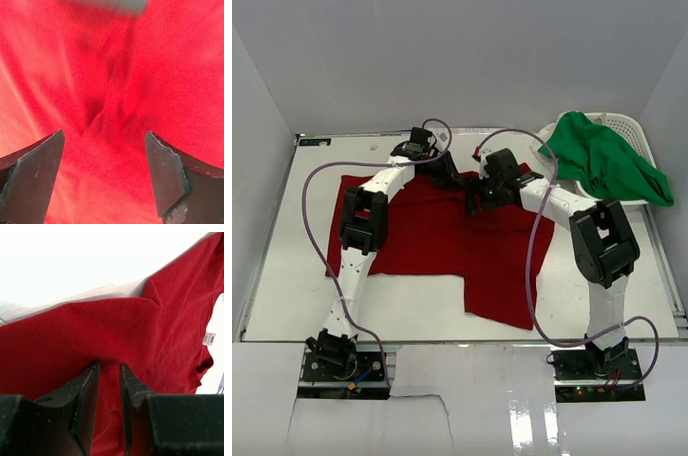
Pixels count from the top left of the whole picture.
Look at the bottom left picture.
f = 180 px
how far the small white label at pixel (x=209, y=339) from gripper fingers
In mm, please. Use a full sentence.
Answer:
Distance from the claw tips to the small white label at pixel (x=209, y=339) is estimated at 295 mm.
